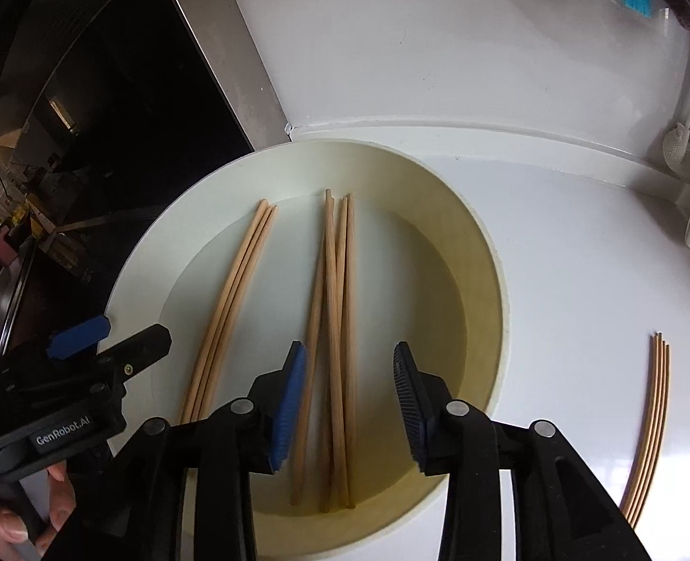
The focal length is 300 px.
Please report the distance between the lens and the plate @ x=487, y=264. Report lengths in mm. 139 mm.
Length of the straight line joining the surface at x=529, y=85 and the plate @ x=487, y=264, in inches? 8.4 in.
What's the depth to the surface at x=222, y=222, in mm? 267 mm.
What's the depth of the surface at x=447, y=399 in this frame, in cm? 8.3 cm.
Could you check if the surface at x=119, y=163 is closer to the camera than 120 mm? No.
